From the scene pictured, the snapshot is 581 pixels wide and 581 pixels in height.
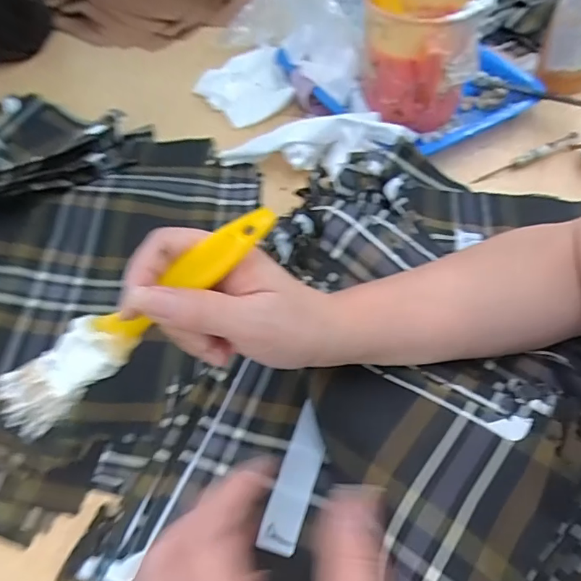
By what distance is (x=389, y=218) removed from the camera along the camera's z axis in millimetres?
386

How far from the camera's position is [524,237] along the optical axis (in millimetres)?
311

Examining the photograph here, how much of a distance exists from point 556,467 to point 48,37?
84.6cm

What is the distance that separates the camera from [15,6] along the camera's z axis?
673 millimetres

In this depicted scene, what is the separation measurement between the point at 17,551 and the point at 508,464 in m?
0.314

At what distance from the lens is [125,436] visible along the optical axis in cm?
35.3

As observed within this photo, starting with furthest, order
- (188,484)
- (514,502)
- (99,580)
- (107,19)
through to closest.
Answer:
(107,19)
(188,484)
(99,580)
(514,502)

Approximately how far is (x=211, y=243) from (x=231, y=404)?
16.2cm

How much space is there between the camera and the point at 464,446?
0.259 m

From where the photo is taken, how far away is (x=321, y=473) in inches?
12.14

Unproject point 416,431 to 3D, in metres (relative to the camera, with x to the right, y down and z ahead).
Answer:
(0.074, 0.083, 0.271)

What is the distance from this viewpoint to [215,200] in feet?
1.633

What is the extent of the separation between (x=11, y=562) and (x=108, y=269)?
23.2 centimetres

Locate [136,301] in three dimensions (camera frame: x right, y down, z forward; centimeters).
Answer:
(-7.0, 0.6, 22.5)

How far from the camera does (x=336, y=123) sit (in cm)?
48.7

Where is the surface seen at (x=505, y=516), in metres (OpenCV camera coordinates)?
(0.114, 0.120, 0.237)

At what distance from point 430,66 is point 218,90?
268mm

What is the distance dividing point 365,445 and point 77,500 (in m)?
0.204

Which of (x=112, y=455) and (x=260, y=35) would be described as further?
(x=260, y=35)

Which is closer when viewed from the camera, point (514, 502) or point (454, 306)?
point (514, 502)

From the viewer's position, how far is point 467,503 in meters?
0.240

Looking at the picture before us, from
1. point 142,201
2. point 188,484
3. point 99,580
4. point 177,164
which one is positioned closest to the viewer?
point 99,580
